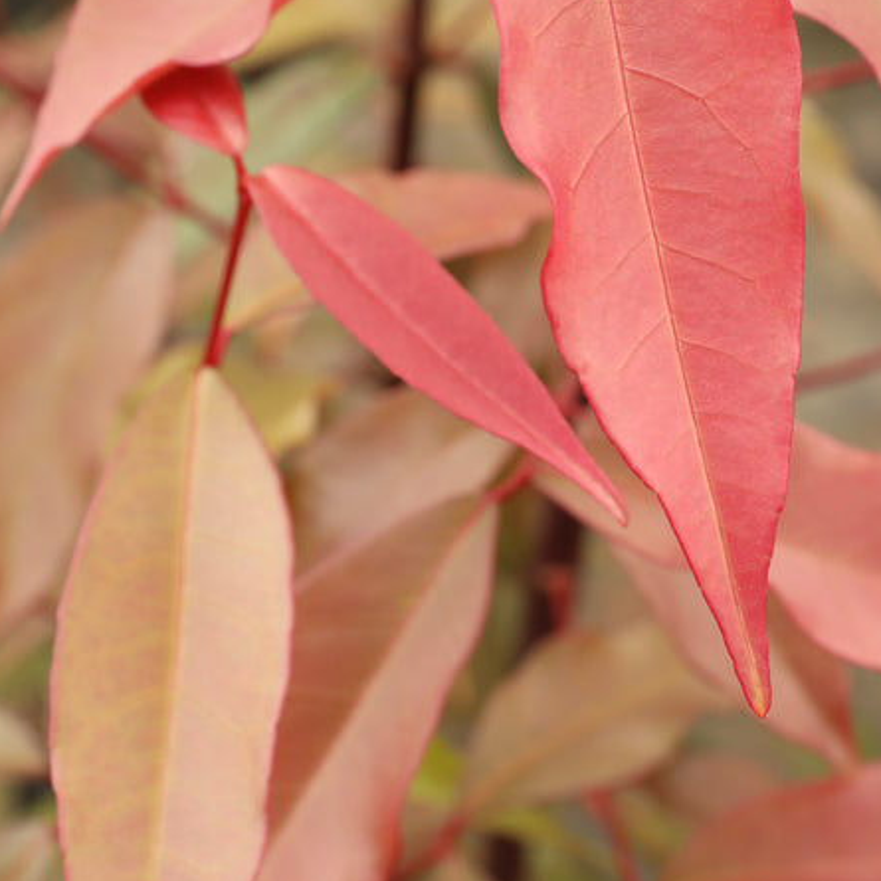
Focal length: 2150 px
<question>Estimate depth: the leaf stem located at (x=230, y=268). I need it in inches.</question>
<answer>8.4 inches.</answer>
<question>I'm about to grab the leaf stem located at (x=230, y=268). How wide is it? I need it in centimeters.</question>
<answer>0.2 centimeters.</answer>
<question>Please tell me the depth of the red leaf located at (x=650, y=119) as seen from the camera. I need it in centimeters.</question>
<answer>18.9 centimeters.</answer>
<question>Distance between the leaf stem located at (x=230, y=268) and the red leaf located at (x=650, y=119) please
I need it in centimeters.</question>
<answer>5.0 centimeters.</answer>
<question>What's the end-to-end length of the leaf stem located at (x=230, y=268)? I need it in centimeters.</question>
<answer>2.1 centimeters.</answer>
